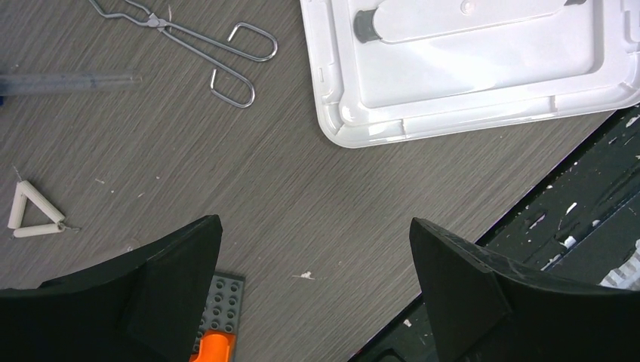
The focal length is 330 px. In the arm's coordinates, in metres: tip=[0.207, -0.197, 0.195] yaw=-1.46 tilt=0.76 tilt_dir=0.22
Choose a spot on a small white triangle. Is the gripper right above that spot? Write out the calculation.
Small white triangle: at (27, 192)
Where the gripper would land: (334, 179)
Offset right in the picture ~ -0.328 m
Offset up in the picture ~ -0.016 m
Picture right, in the arm's axes = (cos(yaw), sin(yaw)) = (cos(-1.46), sin(-1.46)) = (0.111, -0.994)
Picture up, in the arm's axes = (-sin(yaw), cos(yaw)) = (0.994, 0.111)
Move = offset right * picture right + offset up * picture up = -0.328 * (0.111, -0.994) + (-0.016) * (0.994, 0.111) = (-0.052, 0.324) m
Target = tip + move = (0.207, -0.197) + (-0.052, 0.324) = (0.155, 0.127) m
Length of the move = sqrt((-0.052)**2 + 0.324**2) = 0.328 m
Lined up (within 0.02 m)? 0.328 >= 0.02, so no
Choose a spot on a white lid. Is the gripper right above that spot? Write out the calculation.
White lid: at (459, 65)
Where the gripper would land: (334, 179)
Offset right in the picture ~ 0.115 m
Offset up in the picture ~ 0.107 m
Picture right, in the arm's axes = (cos(yaw), sin(yaw)) = (cos(-1.46), sin(-1.46)) = (0.111, -0.994)
Picture up, in the arm's axes = (-sin(yaw), cos(yaw)) = (0.994, 0.111)
Move = offset right * picture right + offset up * picture up = 0.115 * (0.111, -0.994) + 0.107 * (0.994, 0.111) = (0.119, -0.102) m
Target = tip + move = (0.207, -0.197) + (0.119, -0.102) = (0.326, -0.299) m
Length of the move = sqrt(0.119**2 + (-0.102)**2) = 0.157 m
Lined up (within 0.02 m)? 0.157 >= 0.02, so no
